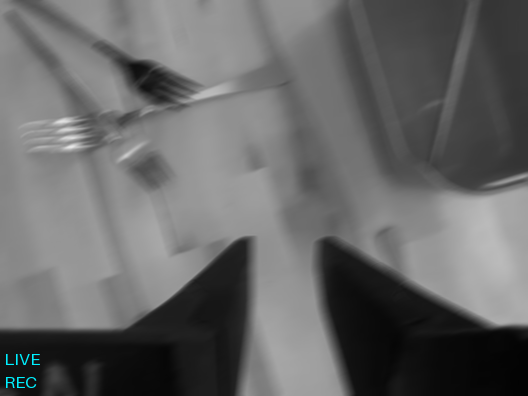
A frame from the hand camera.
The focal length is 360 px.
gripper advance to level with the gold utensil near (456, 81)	196mm.
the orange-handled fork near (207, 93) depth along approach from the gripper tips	203mm.
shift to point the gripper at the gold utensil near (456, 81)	Right: 144mm, up: 41mm.
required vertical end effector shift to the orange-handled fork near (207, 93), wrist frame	Up: 31mm.
